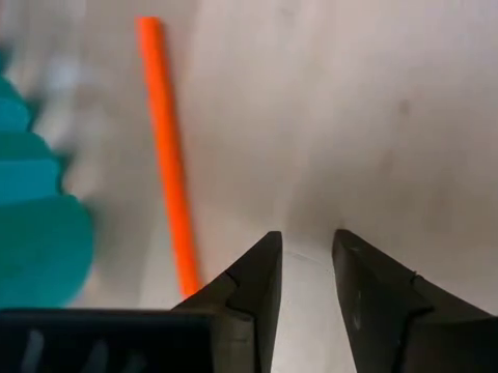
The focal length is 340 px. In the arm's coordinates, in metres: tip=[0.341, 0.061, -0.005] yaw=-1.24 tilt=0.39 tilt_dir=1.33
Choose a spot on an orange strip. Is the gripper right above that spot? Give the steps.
Orange strip: pixel (151, 30)
Going straight down, the gripper lands at: (311, 245)
Offset right in the image ≈ -0.054 m
Offset up in the image ≈ 0.073 m
Image right, in the arm's axes = (cos(yaw), sin(yaw)) = (cos(-1.24), sin(-1.24)) = (0.325, -0.946)
Image up, in the arm's axes = (-sin(yaw), cos(yaw)) = (0.946, 0.325)
Move = offset right × image right + offset up × image up = -0.054 × (0.325, -0.946) + 0.073 × (0.946, 0.325) = (0.052, 0.075) m
Target = tip + move = (0.341, 0.061) + (0.052, 0.075) = (0.393, 0.136) m
Distance to move = √(0.052² + 0.075²) = 0.091 m
Lined up (within 0.02 m)? 0.091 ≥ 0.02, so no
